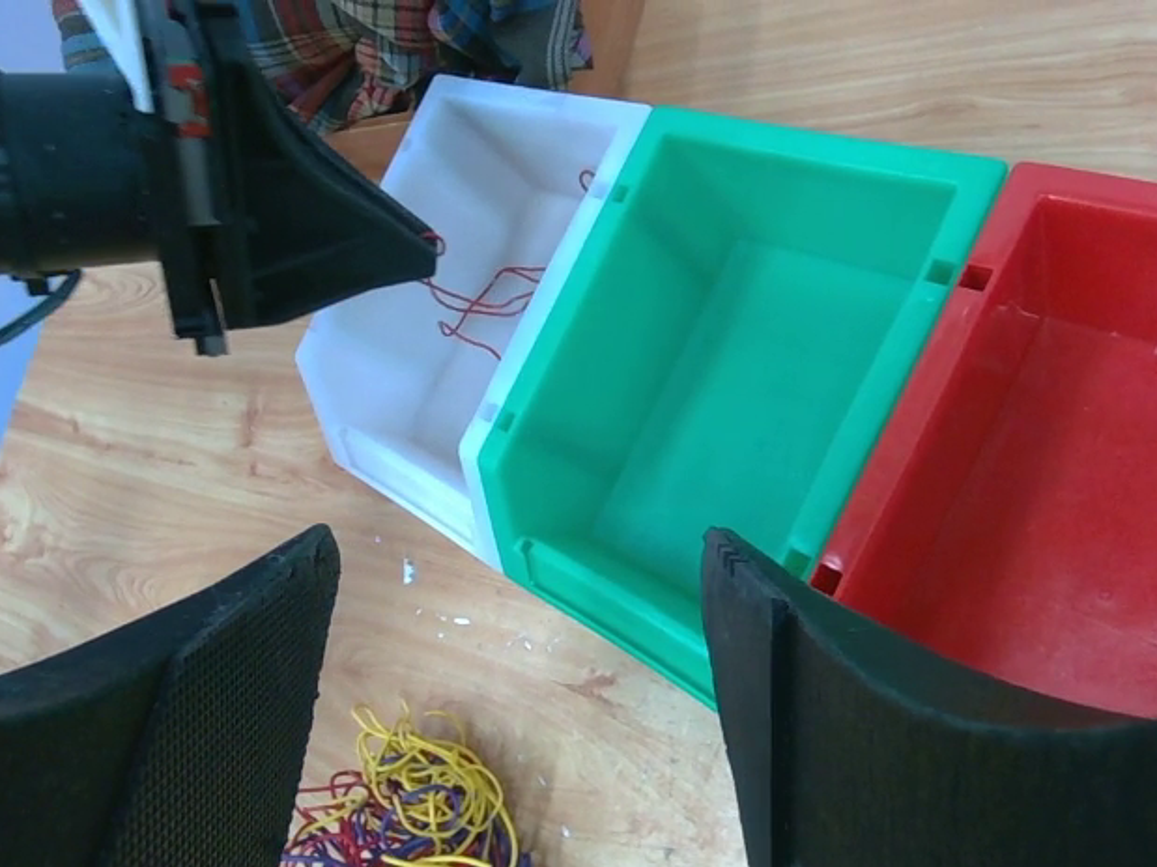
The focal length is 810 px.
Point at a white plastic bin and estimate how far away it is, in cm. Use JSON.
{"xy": [503, 172], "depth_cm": 39.1}
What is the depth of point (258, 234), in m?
0.273
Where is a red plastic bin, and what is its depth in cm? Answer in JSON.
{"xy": [1092, 537], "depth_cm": 24.6}
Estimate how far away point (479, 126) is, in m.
0.359
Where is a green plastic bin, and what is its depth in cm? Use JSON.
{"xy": [750, 299], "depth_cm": 33.0}
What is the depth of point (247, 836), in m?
0.105
